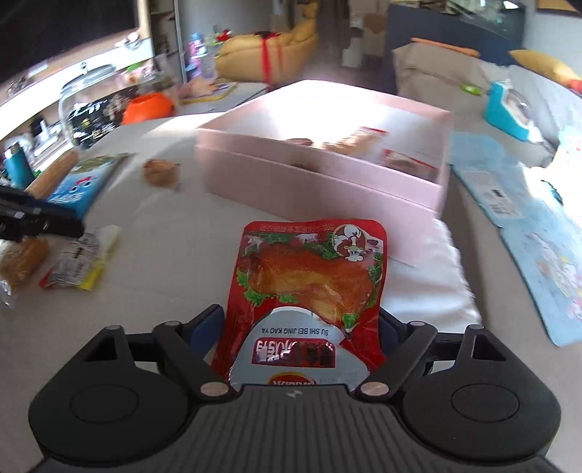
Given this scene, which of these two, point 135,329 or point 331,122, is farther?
point 331,122

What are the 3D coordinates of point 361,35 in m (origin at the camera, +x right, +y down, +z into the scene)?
(0.728, -2.310, 2.234)

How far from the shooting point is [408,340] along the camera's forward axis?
77 millimetres

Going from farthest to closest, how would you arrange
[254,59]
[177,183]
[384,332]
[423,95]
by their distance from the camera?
[254,59] → [423,95] → [177,183] → [384,332]

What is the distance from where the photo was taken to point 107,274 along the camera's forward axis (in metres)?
0.180

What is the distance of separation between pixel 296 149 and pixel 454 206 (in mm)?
361

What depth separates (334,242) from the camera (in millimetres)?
148

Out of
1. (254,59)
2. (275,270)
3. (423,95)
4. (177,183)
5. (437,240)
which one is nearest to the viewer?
(275,270)

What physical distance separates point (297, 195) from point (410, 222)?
0.082 meters

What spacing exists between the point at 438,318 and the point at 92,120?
0.900 meters

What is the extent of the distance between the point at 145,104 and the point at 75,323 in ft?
2.028

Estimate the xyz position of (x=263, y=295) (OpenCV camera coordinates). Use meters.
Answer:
(-0.016, 0.025, 0.133)

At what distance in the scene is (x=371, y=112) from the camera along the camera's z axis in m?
0.302

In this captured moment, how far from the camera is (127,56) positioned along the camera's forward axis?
1491 millimetres

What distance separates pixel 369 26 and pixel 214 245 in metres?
3.083

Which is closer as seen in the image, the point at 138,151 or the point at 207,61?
the point at 138,151

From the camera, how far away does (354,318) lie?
0.385 feet

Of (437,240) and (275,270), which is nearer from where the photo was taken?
(275,270)

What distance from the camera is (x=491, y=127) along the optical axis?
631mm

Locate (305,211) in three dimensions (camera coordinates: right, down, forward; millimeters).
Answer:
(8, -26, 202)

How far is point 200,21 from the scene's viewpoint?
2.347 m

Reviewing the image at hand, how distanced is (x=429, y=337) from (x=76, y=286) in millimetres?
243

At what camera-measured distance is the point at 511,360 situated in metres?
0.057
